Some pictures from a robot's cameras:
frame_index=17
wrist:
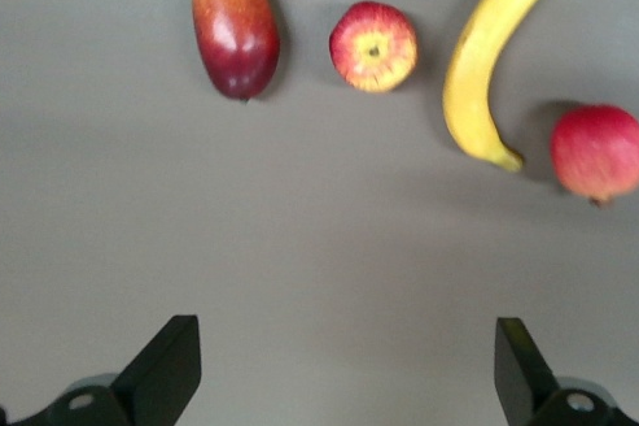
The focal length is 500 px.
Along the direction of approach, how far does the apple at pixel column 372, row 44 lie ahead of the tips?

roughly 23.5 centimeters

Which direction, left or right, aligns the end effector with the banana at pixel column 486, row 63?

right

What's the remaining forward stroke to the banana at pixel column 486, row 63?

roughly 25.9 centimeters

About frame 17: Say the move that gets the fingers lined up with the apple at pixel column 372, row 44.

0.5 centimeters right / 12.6 centimeters up

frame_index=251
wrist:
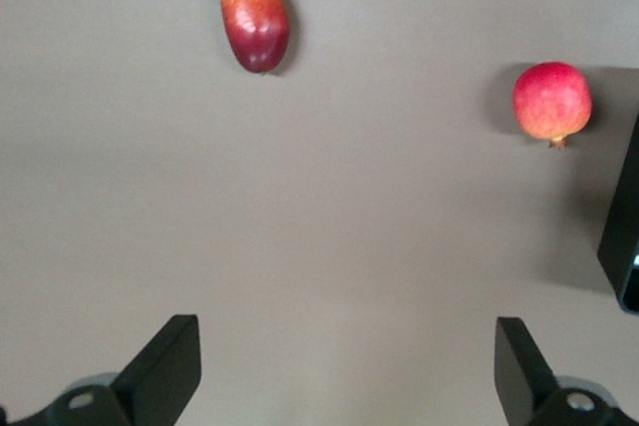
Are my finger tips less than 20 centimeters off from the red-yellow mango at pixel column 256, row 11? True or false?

false

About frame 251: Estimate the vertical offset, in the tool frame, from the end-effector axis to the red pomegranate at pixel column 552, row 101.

8.3 centimeters up

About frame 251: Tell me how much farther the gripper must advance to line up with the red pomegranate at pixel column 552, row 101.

roughly 32.3 centimeters

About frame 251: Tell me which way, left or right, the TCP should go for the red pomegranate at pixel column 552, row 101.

right

